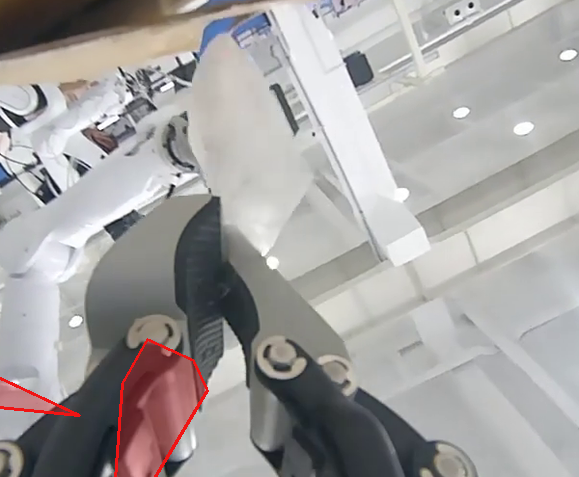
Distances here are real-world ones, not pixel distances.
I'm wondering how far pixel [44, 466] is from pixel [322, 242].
Around 21.2 feet.
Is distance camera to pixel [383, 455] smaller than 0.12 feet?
Nope.
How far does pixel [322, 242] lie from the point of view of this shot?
Around 21.4 feet.
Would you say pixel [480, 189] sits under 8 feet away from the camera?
Nope.
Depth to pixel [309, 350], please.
Around 0.3 feet.
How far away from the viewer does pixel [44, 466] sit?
Around 0.2 feet.
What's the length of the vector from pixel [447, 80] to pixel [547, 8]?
Around 4.6 feet.
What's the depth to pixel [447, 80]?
Around 20.3 feet.
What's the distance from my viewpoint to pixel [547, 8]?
Around 19.3 feet.
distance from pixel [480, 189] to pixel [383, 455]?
Around 20.5 feet.
